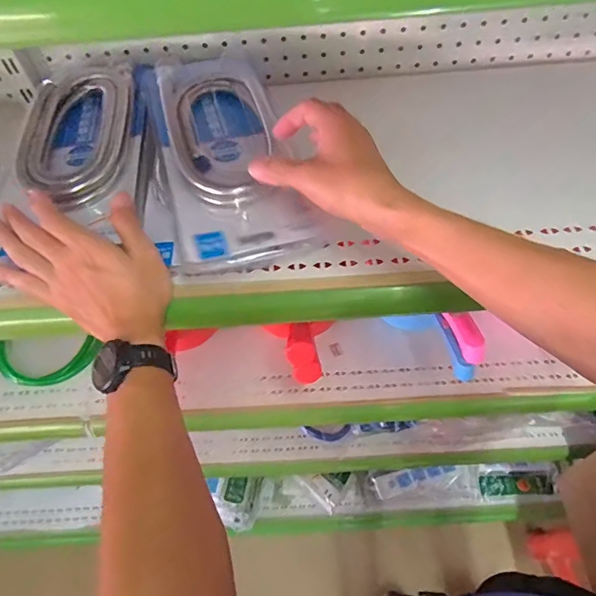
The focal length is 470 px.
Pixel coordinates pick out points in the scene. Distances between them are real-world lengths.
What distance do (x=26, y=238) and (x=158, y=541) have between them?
0.939ft

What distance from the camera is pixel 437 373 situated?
72.6 centimetres

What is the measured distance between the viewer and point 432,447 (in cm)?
98.1

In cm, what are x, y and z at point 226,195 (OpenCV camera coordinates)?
(-6.8, -9.7, 44.8)

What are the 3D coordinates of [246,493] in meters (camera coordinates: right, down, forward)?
(-0.126, 0.475, 1.148)

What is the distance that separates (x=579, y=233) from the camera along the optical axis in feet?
1.52

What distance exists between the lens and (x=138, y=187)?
1.596 feet

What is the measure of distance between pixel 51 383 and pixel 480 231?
2.295ft

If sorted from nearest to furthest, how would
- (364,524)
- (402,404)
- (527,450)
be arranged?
(402,404)
(527,450)
(364,524)

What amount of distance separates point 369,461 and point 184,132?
80.4 centimetres

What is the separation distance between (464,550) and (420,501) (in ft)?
0.69

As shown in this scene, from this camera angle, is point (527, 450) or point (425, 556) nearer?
point (527, 450)

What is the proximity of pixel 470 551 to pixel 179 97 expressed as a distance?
136.6 cm

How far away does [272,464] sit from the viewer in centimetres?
100.9

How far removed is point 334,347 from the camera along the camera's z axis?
2.450 ft

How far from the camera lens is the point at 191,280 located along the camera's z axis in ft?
1.47

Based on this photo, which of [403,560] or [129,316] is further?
[403,560]

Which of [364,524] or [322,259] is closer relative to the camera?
[322,259]

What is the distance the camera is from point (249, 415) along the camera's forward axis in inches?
27.80

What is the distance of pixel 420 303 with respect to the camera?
1.497 feet

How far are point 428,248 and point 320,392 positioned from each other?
414 millimetres

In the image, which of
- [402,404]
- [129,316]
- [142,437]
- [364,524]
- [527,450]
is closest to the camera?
[142,437]

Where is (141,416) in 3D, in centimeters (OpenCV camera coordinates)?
(-11.1, 8.5, 33.7)
